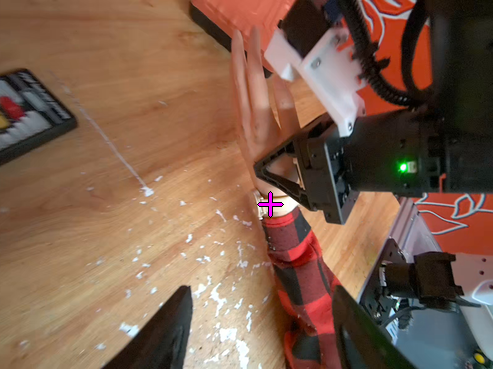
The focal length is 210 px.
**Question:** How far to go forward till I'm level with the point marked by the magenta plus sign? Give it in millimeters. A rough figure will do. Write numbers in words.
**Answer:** one hundred forty-eight millimetres

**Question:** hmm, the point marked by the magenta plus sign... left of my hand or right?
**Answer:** right

